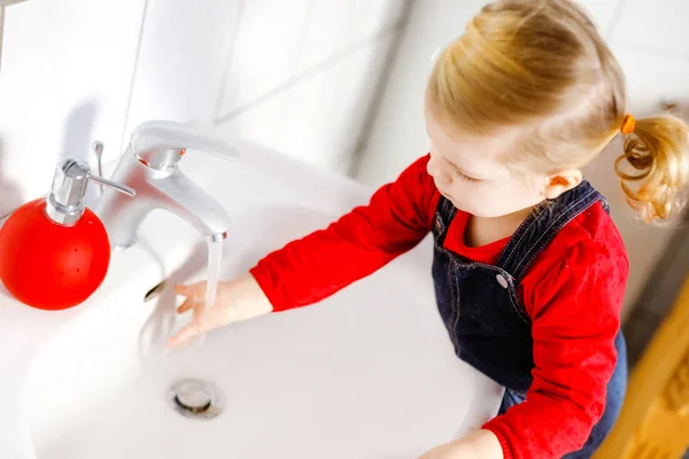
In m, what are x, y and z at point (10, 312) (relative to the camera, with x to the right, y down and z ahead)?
(-0.24, 0.06, 0.57)

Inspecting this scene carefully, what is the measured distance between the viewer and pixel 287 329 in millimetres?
798

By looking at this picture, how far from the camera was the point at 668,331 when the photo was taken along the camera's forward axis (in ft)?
3.88

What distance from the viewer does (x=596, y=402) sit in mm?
658

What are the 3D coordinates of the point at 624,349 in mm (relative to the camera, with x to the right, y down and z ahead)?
(329, 141, 940)

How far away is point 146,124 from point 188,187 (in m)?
0.06

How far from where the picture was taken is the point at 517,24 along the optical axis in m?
0.55

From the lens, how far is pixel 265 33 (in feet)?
2.78

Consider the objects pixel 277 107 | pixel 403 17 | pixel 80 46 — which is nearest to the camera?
pixel 80 46

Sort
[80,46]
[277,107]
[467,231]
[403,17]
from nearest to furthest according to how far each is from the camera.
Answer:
1. [80,46]
2. [467,231]
3. [277,107]
4. [403,17]

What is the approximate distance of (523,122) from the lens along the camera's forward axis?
563 mm

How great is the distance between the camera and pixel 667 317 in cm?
122

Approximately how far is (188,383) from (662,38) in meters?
0.74

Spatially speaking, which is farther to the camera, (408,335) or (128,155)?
(408,335)

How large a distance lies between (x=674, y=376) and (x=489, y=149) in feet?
2.44

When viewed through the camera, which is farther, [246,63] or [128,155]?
[246,63]

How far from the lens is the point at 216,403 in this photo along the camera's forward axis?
74cm

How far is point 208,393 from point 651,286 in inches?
30.6

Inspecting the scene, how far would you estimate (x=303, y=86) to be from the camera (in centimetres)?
100

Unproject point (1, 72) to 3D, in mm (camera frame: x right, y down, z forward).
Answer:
(-237, -108, 551)

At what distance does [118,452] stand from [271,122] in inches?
17.9

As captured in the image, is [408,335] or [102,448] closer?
[102,448]

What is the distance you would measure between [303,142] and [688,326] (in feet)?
1.99
